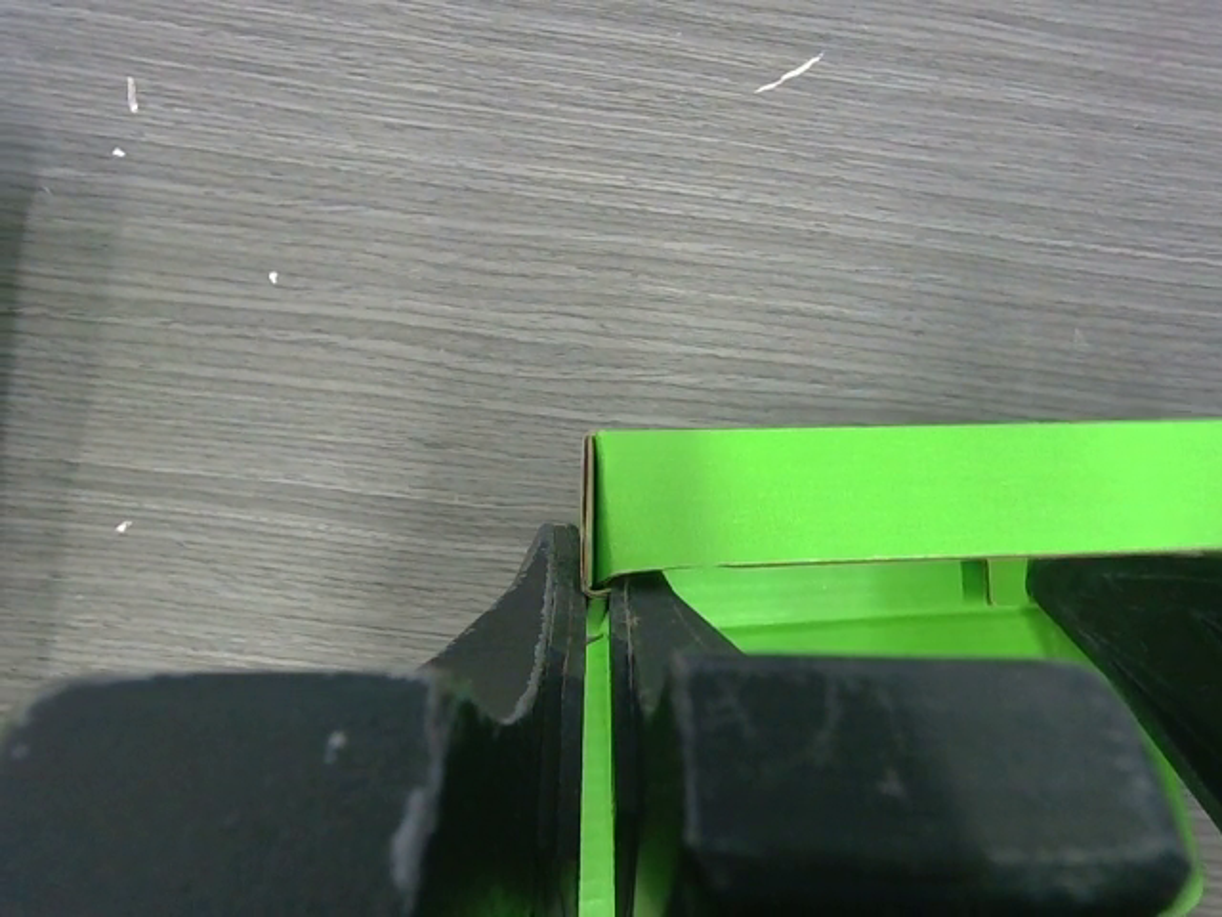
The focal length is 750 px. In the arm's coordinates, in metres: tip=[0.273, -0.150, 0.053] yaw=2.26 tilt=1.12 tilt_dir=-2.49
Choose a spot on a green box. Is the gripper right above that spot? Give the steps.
Green box: pixel (850, 539)
Going straight down, the gripper lands at: (595, 554)
Offset right in the image ≈ 0.034 m
Offset up in the image ≈ -0.003 m
Image right, in the arm's axes = (cos(yaw), sin(yaw)) = (cos(2.26), sin(2.26)) = (-0.636, 0.772)
Image up, in the arm's axes = (-sin(yaw), cos(yaw)) = (-0.772, -0.636)
Move = offset right × image right + offset up × image up = 0.034 × (-0.636, 0.772) + (-0.003) × (-0.772, -0.636) = (-0.019, 0.028) m
Target = tip + move = (0.273, -0.150) + (-0.019, 0.028) = (0.254, -0.122) m
Length of the move = √((-0.019)² + 0.028²) = 0.034 m
Lined up (within 0.02 m)? 0.034 ≥ 0.02, so no
